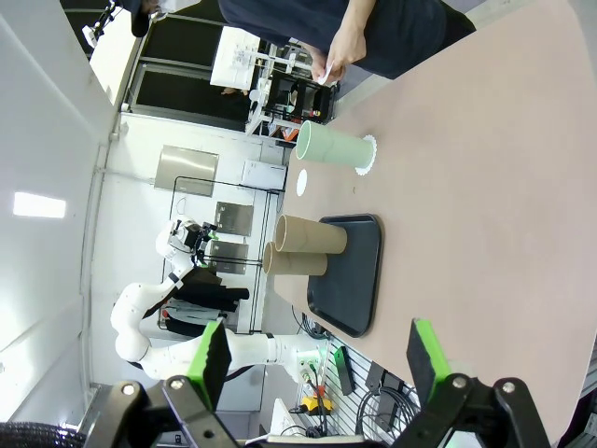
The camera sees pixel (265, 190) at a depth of 4.7 metres.
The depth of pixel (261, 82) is 3.2 metres.
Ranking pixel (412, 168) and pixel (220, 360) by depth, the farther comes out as pixel (412, 168).
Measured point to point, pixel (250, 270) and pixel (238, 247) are 0.4 metres apart.
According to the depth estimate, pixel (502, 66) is 0.4 metres from the camera.
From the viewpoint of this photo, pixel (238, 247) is 4.6 metres away.
